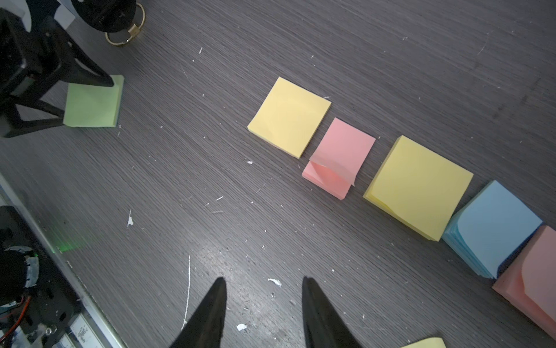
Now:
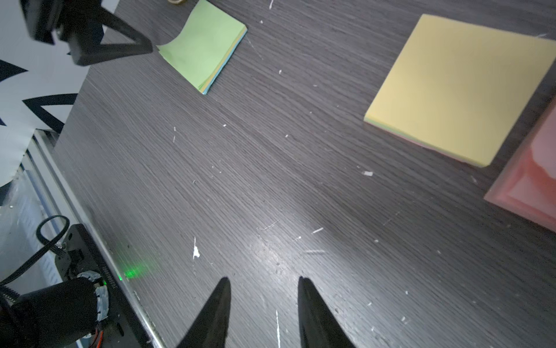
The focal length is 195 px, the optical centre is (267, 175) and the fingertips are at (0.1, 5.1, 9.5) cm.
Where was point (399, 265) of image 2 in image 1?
[262, 215]
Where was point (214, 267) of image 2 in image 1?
[144, 231]
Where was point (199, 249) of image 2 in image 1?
[133, 219]
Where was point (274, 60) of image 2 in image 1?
[200, 87]
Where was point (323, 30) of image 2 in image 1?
[230, 73]
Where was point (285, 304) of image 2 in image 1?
[195, 249]
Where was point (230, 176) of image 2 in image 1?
[163, 163]
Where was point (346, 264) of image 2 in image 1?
[234, 218]
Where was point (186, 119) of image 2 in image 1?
[130, 120]
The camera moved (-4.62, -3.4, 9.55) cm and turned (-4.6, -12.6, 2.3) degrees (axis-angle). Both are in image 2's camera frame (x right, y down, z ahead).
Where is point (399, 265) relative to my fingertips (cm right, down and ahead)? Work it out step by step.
Match in image 1: (262, 215)
Lens distortion: small
With the camera's turn undone = (262, 215) rotated by (4.6, 12.6, -2.3) degrees = (306, 199)
Disparity in x = 306 - 399 = -93 px
Pixels from centre = 306 - 267 = 39 px
Depth = (focal length * move right - pixels from centre * move ahead) / disparity = (195 * (-4.62) - 39 * 9.55) / (-93) = (-900.9 - 372.45) / (-93) = -1273.35 / (-93) = 13.7 cm
Right of the camera: about 9.3 cm
Down from the camera: about 5.9 cm
From the fingertips = (right, down, depth) - fingertips = (9.3, 5.9, 13.7) - (0.1, 5.1, 9.5) = (9.2, 0.8, 4.2) cm
If I closed now, would that point be between the fingertips? no
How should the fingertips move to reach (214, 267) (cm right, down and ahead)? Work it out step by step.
Match in image 1: (144, 231)
Lens distortion: small
With the camera's turn undone = (144, 231) rotated by (4.6, 12.6, -2.3) degrees = (201, 213)
Disparity in y = 213 - 267 = -54 px
Pixels from centre = 213 - 175 = 38 px
Depth = (focal length * move down - pixels from centre * move ahead) / disparity = (195 * (-3.4) - 38 * 9.55) / (-54) = (-663 - 362.9) / (-54) = -1025.9 / (-54) = 19.0 cm
Right of the camera: about -5.2 cm
Down from the camera: about 8.4 cm
From the fingertips = (right, down, depth) - fingertips = (-5.2, 8.4, 19.0) - (0.1, 5.1, 9.5) = (-5.3, 3.3, 9.5) cm
If I closed now, would that point be between the fingertips? no
